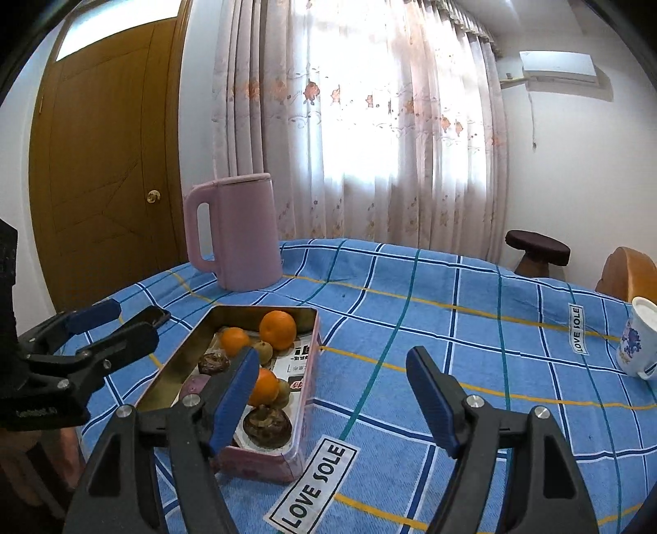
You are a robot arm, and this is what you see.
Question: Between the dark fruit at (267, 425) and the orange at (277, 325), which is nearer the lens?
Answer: The dark fruit

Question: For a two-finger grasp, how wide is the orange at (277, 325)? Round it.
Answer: 5 centimeters

